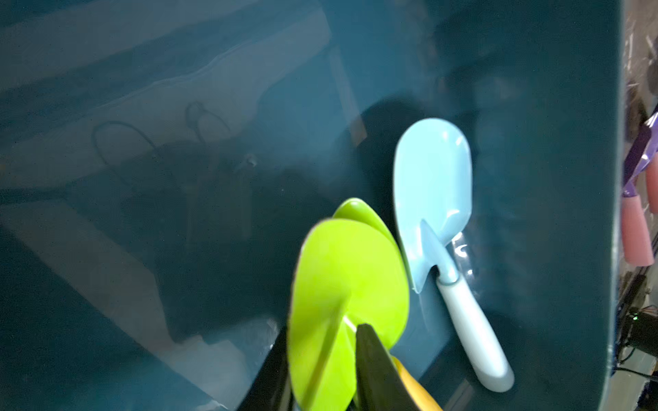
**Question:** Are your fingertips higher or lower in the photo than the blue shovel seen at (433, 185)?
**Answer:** In the photo, the fingertips appear lower than the blue shovel seen at (433, 185).

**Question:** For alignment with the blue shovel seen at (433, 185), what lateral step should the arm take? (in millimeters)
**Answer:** That's 58mm to the right.

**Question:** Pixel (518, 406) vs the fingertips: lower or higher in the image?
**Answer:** Pixel (518, 406) is lower in the image.

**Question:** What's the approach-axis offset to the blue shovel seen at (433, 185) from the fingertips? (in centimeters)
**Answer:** Roughly 5.3cm ahead of the tips.

